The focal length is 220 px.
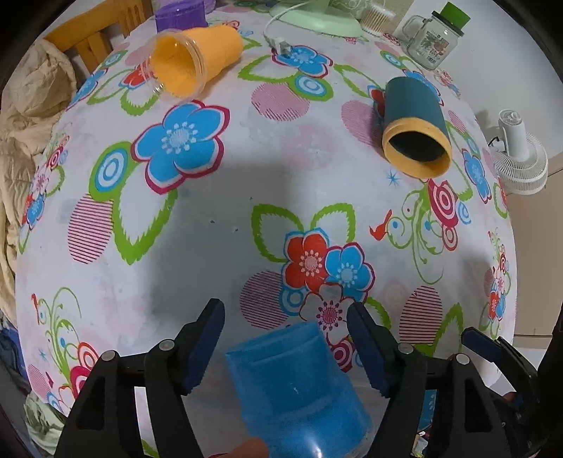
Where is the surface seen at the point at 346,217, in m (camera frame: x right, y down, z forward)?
(0.047, -0.021, 0.156)

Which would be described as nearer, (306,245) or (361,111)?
(306,245)

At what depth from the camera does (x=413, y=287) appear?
0.514 feet

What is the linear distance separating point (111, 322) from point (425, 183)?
0.999 ft

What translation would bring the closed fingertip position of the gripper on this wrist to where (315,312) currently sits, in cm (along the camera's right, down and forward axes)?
(2.2, 1.0, 1.0)

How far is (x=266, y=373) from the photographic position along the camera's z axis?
96 millimetres

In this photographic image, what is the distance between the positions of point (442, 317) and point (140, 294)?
0.255 meters

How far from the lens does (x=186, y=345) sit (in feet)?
0.237

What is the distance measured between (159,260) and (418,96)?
0.845 feet

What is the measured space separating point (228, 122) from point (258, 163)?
0.049 metres

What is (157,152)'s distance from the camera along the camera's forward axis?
141mm

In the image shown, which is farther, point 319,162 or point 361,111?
point 361,111

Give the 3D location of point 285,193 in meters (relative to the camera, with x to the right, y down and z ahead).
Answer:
(0.001, -0.037, 0.152)

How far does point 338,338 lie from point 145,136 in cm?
22.4

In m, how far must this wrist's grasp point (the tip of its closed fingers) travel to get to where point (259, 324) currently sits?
0.023

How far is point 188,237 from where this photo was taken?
13.6 cm

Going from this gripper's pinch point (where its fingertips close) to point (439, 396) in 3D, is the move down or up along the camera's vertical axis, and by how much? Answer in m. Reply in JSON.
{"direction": "down", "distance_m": 0.028}

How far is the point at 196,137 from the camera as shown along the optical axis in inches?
5.87

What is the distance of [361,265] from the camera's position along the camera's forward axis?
0.152 m

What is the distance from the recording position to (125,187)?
0.133 metres

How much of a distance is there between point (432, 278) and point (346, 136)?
0.151 meters

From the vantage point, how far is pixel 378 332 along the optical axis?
0.266ft

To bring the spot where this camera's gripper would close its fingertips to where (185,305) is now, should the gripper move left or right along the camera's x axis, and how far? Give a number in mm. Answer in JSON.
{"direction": "left", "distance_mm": 64}

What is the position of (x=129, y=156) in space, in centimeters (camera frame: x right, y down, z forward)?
(-12.9, -7.4, 13.7)

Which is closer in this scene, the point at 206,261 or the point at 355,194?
the point at 206,261
